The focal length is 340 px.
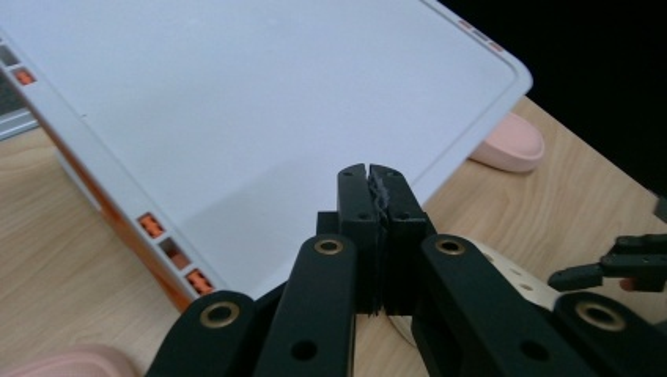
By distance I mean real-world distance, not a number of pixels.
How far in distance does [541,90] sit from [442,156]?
0.563 m

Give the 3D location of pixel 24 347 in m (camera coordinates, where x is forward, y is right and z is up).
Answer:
(0.225, -0.204, -0.105)

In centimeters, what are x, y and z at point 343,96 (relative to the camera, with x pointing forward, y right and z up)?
(17.3, 0.5, 4.7)

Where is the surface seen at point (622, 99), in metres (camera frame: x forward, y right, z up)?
(0.523, 0.445, 0.138)

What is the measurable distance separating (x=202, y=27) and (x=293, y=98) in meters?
0.062

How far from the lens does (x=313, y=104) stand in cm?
16.5

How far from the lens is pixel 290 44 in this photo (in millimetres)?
183

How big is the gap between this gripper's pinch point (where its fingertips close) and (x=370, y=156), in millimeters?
50

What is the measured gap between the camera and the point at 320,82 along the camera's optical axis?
0.174 m

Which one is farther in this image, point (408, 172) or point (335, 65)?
point (335, 65)

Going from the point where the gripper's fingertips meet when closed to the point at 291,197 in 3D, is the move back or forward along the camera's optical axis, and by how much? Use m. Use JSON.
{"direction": "forward", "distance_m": 0.025}

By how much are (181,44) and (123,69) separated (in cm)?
3.0

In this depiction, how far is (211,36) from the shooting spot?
6.72 inches

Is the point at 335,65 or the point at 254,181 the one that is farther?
the point at 335,65

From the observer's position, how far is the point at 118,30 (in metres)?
0.158

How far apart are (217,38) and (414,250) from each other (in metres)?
0.151

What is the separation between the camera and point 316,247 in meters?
0.072

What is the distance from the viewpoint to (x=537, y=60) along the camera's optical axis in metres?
0.592

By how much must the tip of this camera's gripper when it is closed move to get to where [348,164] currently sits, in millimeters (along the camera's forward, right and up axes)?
(41, -3, 13)

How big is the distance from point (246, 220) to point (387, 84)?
11.1cm

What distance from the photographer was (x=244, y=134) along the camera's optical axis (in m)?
0.146

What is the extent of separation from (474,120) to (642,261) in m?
0.198

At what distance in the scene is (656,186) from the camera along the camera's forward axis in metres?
0.510

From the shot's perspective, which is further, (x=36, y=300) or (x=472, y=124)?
(x=36, y=300)

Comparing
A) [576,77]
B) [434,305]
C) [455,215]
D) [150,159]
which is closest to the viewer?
[434,305]

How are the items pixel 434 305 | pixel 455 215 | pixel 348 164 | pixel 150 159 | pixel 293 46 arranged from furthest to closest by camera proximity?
pixel 455 215 > pixel 293 46 > pixel 348 164 > pixel 150 159 > pixel 434 305

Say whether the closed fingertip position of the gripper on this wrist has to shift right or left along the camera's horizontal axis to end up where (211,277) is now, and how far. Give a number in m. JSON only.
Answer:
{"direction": "left", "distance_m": 0.050}
